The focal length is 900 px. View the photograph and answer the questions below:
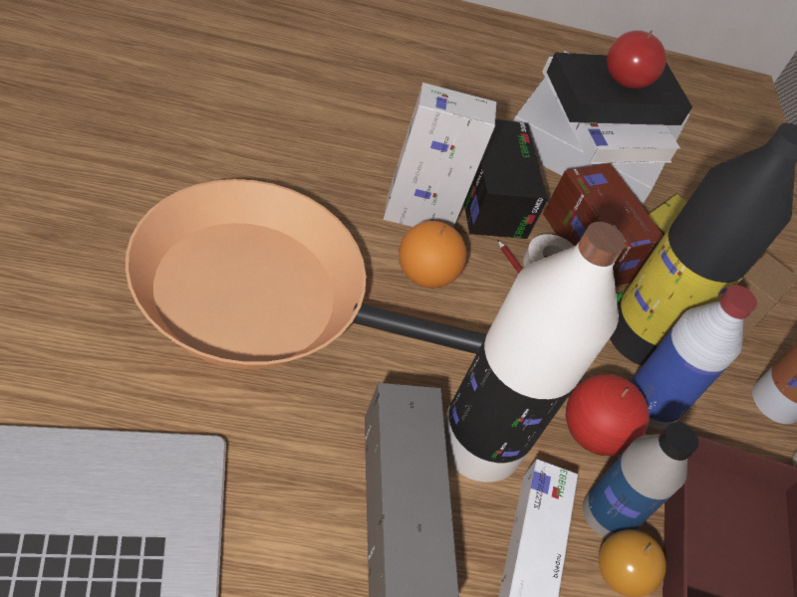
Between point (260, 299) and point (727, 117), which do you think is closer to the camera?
point (260, 299)

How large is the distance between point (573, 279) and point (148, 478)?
40.2 centimetres

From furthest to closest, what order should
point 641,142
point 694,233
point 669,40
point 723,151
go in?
point 669,40
point 723,151
point 641,142
point 694,233

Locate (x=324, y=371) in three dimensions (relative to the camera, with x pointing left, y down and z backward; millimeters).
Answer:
(75, 74, -905)

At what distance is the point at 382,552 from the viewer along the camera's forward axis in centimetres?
74.0

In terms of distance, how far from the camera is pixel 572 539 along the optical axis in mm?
852

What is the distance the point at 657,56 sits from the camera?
3.578 feet

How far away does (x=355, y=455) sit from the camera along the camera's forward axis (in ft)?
2.81

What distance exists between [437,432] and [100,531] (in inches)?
11.78

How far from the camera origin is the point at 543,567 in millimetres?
785

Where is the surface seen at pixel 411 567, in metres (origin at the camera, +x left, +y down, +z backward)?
(-0.011, 0.218, -0.729)

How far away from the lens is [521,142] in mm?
1082

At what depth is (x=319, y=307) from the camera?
3.107 feet

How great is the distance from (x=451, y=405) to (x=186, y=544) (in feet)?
0.89

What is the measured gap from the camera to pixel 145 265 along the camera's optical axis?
910 mm

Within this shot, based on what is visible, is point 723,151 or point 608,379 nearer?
point 608,379

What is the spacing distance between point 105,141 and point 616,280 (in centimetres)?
61.2

